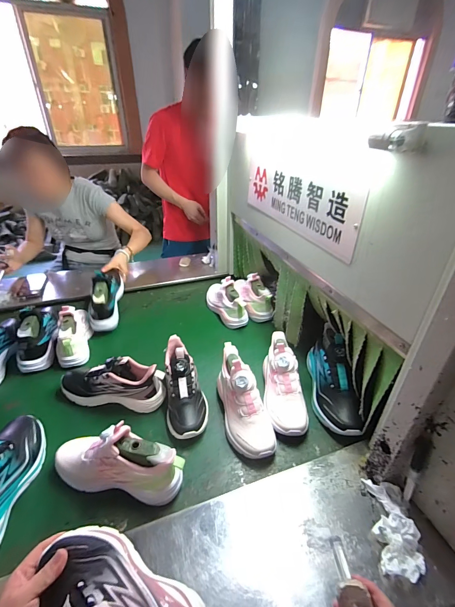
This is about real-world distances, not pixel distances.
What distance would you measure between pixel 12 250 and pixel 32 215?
0.219 m

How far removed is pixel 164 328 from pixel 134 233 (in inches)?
18.43

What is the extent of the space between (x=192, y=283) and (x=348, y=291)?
0.692m

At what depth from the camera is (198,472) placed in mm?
566

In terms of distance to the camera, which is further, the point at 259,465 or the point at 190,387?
the point at 190,387

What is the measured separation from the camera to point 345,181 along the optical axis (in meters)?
0.510

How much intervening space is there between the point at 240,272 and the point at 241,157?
40.5 centimetres

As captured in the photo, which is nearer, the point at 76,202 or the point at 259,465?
the point at 259,465

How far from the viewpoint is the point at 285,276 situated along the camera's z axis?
77.8cm

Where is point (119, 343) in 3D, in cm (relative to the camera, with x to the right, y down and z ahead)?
(-32.2, 11.8, 88.3)

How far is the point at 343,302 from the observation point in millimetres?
584

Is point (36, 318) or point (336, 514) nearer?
point (336, 514)

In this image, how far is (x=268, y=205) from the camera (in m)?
0.771

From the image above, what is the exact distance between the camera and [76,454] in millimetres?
539

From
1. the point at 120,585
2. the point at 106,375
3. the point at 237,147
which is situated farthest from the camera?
the point at 237,147

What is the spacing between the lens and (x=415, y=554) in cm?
41.9

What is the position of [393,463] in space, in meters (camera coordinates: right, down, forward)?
(0.263, 0.253, 0.469)

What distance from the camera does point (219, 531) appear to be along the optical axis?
1.521 ft

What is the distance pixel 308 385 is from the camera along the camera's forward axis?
750 millimetres

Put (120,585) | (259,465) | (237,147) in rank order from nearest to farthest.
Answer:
1. (120,585)
2. (259,465)
3. (237,147)

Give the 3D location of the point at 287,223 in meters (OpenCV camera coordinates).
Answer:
(0.142, -0.190, 0.705)

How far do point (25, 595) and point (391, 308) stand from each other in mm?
606

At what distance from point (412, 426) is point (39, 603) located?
52.4 centimetres
